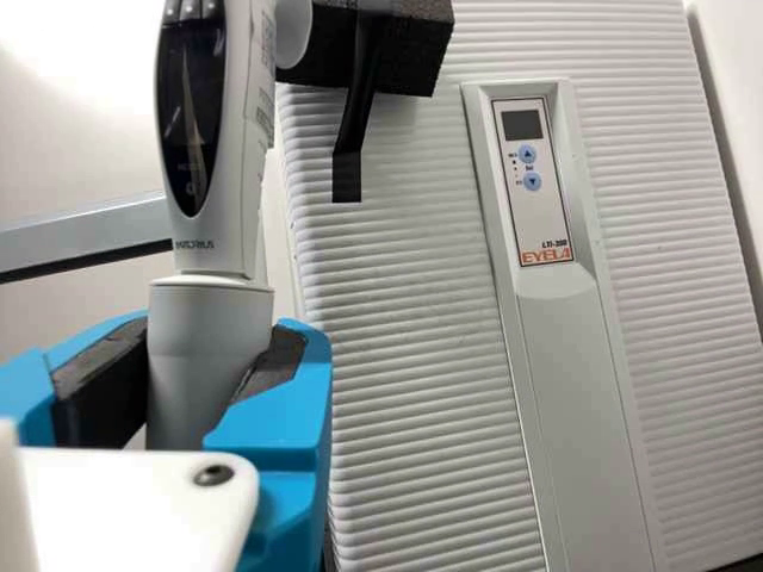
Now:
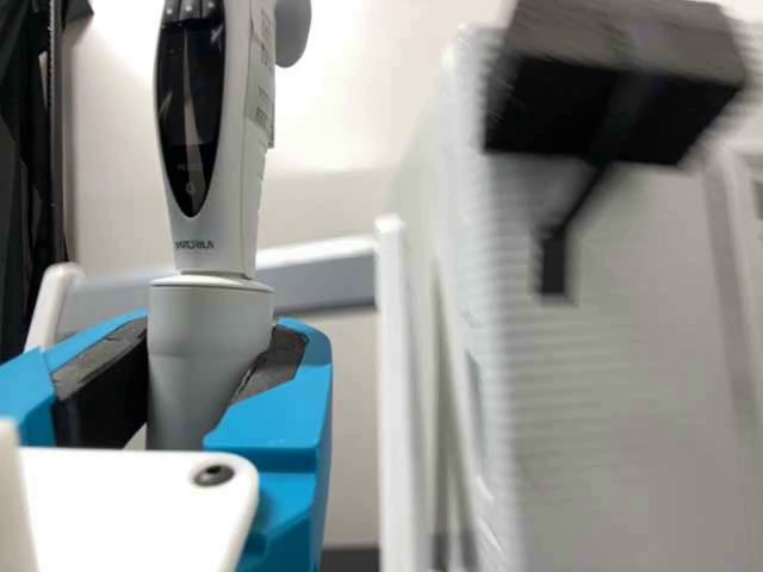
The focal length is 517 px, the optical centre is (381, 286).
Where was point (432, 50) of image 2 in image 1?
hidden
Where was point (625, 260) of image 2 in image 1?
[400, 170]
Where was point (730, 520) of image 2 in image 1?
[485, 356]
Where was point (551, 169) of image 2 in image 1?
[340, 102]
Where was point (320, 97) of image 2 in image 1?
hidden
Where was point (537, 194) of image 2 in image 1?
[330, 122]
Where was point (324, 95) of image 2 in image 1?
hidden
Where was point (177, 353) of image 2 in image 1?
moved
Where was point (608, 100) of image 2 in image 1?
[354, 39]
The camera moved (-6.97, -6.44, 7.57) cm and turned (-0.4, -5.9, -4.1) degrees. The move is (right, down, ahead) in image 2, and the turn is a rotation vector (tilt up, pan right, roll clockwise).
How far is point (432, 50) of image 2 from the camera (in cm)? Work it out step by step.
Same point in image 1: hidden, so can't triangulate
Depth ≈ 111.0 cm
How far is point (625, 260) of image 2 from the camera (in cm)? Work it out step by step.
Same point in image 1: (400, 170)
Lens distortion: small
Corrected for the turn = (400, 170) rotated by (0.4, 5.9, 4.1) degrees = (462, 169)
Parallax in x = 462 − 625 = -163 px
Pixels from centre = 462 − 381 = 81 px
Depth = (focal length × move right − pixels from centre × move ahead) ÷ parallax = (517 × (-6.97) − 81 × 7.57) ÷ (-163) = (-3603.49 − 613.17) ÷ (-163) = -4216.66 ÷ (-163) = 25.9 cm
